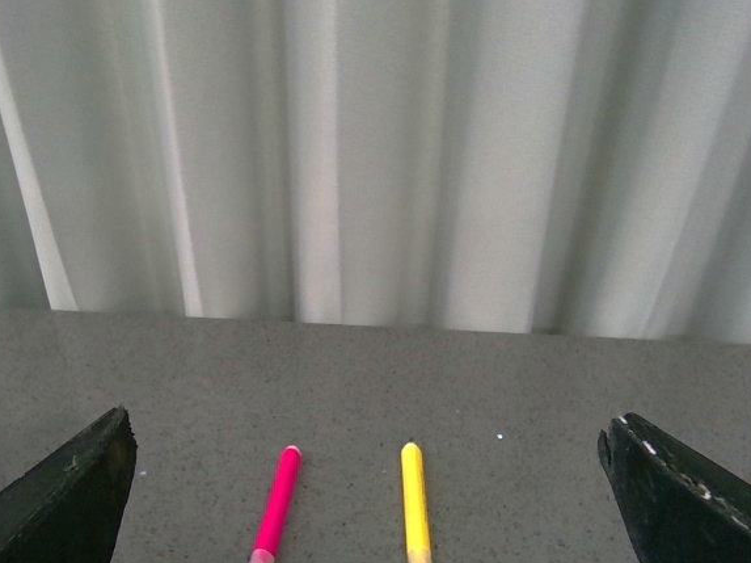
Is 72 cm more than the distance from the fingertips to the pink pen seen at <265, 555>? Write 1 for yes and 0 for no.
1

